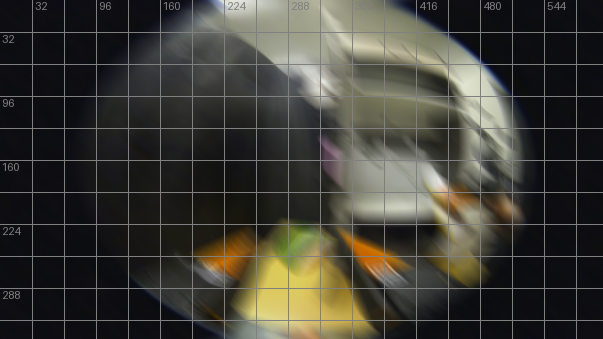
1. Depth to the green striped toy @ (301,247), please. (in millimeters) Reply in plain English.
Looks like 643 mm.
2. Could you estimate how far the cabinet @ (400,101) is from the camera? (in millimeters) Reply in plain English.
I'd say 389 mm.
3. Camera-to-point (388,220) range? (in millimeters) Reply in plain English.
Somewhere near 620 mm.
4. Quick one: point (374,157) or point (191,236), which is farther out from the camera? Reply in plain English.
Point (374,157), by depth.
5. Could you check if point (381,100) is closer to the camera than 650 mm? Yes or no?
Yes.
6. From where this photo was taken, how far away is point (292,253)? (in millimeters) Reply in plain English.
Point (292,253) sits about 631 mm away.
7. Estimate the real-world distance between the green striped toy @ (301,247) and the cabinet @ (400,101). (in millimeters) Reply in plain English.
Looks like 815 mm.
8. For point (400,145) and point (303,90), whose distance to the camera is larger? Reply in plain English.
Point (303,90) is further.
